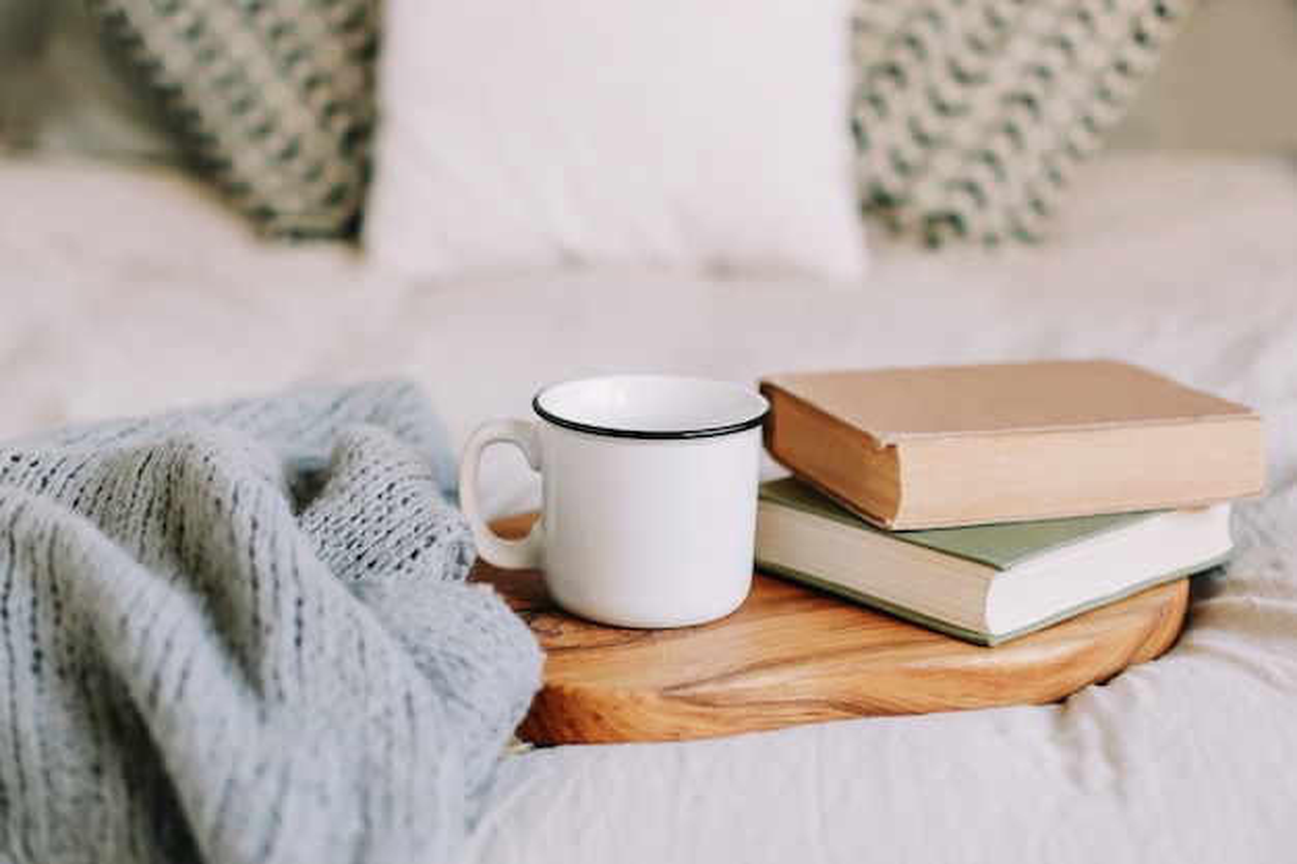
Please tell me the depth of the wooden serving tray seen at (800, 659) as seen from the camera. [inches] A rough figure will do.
27 in
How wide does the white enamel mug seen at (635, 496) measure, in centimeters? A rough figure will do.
9 cm
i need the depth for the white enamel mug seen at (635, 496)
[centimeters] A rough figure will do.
70 cm
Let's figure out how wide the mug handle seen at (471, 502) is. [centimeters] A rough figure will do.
3 cm
